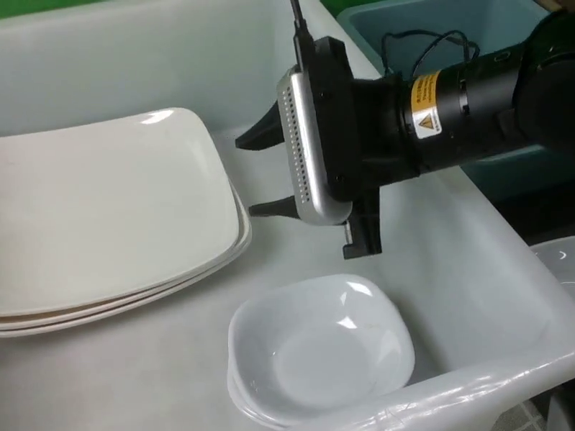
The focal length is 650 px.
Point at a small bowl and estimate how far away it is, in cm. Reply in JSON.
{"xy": [322, 357], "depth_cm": 49.1}
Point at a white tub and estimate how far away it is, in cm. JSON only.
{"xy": [72, 423], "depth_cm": 47.0}
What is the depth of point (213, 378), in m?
0.49
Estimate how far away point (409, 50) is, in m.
0.77
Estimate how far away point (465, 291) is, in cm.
44.4
